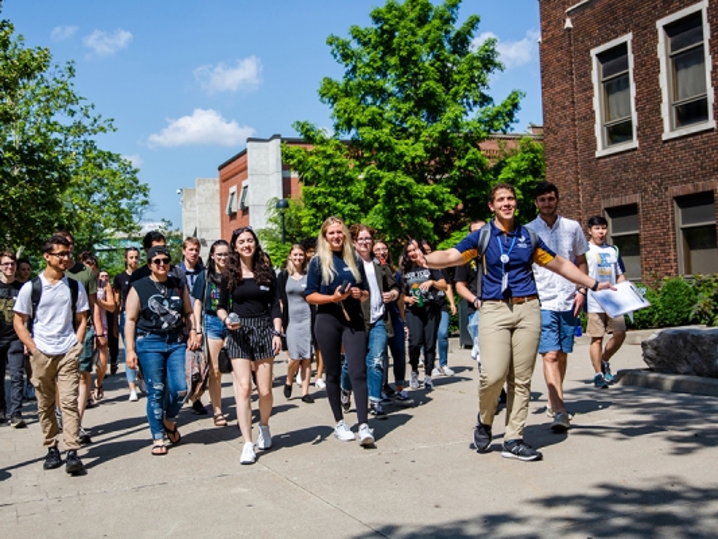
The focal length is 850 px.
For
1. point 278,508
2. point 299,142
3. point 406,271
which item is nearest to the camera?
point 278,508

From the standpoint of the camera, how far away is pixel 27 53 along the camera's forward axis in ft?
59.9

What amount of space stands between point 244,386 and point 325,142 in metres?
23.5

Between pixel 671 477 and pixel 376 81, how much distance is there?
81.5ft

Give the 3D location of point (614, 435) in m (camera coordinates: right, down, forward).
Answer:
(2.09, 1.36, 6.90)

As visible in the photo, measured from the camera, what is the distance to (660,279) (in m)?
18.3

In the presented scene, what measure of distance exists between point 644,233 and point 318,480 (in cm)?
1470

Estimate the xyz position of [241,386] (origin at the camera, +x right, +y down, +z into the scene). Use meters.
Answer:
(-0.98, 0.98, 7.12)

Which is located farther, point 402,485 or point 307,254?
point 307,254

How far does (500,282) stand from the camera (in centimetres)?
642

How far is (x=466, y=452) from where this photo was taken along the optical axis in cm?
673

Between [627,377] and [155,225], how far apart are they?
199ft

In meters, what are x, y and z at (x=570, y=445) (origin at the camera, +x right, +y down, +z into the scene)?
(1.67, 1.39, 6.67)

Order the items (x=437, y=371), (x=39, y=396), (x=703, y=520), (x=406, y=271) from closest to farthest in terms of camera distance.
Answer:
(x=703, y=520) → (x=39, y=396) → (x=406, y=271) → (x=437, y=371)

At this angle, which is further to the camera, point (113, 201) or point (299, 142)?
point (299, 142)

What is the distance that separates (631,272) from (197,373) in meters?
14.5

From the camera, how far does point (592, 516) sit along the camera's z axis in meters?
4.76

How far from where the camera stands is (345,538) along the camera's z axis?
15.3ft

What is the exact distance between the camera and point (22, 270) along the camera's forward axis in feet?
34.8

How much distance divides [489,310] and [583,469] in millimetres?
1349

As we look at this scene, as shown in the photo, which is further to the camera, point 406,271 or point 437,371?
point 437,371

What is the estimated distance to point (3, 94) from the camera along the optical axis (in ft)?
50.6

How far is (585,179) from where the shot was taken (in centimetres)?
2090
